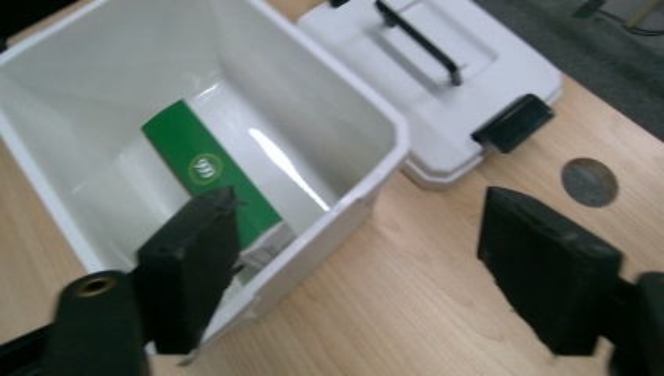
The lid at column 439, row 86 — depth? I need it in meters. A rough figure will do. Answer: around 0.32 meters
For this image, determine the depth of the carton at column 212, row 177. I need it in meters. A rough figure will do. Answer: around 0.17 meters
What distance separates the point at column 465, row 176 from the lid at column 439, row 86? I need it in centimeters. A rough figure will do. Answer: around 9 centimeters
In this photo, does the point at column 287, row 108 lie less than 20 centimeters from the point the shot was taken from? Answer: no
